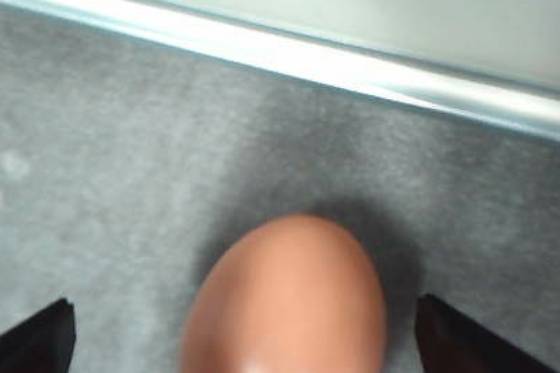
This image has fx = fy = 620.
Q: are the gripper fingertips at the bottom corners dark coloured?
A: yes, they're both dark.
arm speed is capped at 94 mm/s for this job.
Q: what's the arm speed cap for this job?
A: the arm speed is capped at 94 mm/s.
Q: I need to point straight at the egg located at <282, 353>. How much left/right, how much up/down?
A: Right by 0.7 cm, then down by 0.8 cm.
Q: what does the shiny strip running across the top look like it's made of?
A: it looks like it's made of metal.
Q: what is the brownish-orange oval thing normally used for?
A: cooking and eating
